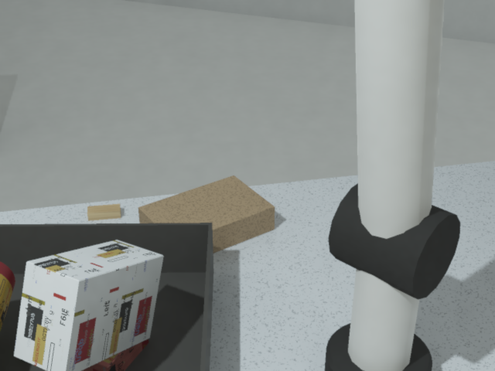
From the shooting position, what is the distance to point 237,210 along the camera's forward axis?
3.116ft

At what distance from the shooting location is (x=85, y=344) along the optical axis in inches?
25.49

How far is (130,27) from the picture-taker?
389.6cm

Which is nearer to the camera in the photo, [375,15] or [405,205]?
[375,15]

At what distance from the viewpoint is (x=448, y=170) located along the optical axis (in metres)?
1.120

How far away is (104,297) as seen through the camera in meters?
0.657

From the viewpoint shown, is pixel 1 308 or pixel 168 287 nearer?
pixel 1 308

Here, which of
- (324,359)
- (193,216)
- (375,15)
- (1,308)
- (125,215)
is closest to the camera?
(375,15)

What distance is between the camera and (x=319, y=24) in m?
3.943

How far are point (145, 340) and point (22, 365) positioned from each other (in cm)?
13.1

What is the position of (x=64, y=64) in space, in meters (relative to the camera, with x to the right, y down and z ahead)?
(-0.879, -0.581, 3.428)

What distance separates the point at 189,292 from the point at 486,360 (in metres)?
0.346

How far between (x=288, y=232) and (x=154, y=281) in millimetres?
288

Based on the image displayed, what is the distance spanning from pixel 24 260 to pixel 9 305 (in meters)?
0.064

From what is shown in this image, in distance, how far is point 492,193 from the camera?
3.481 feet

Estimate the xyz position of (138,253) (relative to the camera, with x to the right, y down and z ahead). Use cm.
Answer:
(-11.0, 6.9, 72.4)

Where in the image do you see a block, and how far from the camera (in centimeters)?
(104, 212), 99.5 centimeters

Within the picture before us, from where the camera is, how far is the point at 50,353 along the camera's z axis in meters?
0.636
